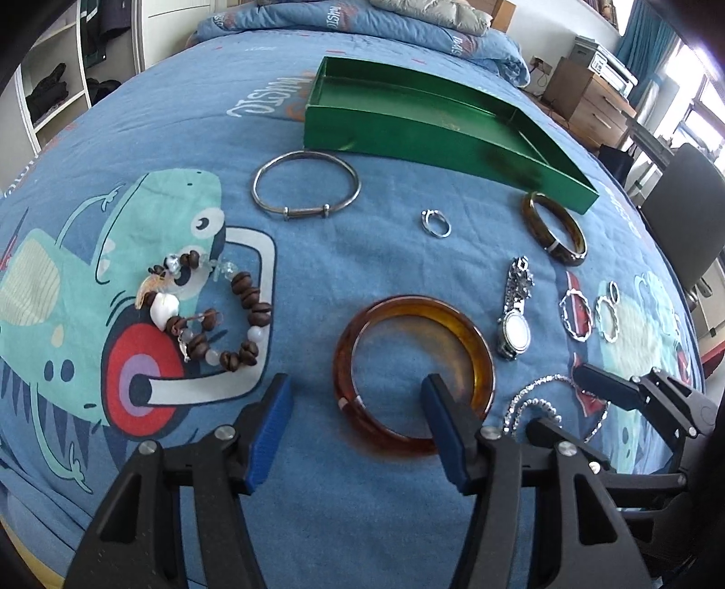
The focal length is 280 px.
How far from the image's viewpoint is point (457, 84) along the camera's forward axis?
283 millimetres

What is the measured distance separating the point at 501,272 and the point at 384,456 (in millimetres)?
125

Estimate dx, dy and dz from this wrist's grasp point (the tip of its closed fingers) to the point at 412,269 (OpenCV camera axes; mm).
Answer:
(29, -54, 17)

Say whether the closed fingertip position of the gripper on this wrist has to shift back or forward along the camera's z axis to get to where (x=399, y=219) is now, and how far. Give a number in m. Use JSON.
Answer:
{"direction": "forward", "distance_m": 0.032}

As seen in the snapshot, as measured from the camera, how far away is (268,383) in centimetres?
11.3

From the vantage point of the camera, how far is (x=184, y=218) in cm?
14.1

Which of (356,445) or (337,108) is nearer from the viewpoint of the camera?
(356,445)

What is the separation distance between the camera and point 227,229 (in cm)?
14.3

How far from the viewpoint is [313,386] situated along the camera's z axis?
0.115 meters

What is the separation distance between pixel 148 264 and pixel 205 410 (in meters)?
0.091

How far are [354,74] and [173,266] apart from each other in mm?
338

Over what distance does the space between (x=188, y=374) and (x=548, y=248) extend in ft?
0.787

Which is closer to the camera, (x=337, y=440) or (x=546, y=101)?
(x=337, y=440)

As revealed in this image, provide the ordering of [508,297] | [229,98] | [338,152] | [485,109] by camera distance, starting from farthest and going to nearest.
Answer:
[485,109] → [229,98] → [338,152] → [508,297]

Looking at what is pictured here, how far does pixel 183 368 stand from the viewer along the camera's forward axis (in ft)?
0.353

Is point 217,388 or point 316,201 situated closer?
point 217,388

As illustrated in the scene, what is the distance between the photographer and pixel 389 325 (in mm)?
133

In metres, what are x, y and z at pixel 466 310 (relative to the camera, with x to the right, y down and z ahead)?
(0.058, 0.003, 0.141)

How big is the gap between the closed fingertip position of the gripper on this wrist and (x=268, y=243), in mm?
85

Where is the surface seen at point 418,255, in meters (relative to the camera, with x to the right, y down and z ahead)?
(0.033, -0.028, 0.152)

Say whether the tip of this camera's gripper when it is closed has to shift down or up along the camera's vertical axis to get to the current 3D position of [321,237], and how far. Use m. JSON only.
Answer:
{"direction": "up", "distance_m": 0.072}

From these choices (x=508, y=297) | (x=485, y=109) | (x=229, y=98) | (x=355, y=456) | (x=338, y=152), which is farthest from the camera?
(x=485, y=109)

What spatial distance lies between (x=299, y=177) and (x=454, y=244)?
0.359ft

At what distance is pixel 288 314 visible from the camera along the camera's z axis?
0.128 meters

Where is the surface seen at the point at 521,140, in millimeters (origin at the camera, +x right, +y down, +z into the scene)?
(227, -231, 289)

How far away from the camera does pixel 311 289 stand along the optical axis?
13.5 centimetres

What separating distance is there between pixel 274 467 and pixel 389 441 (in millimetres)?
48
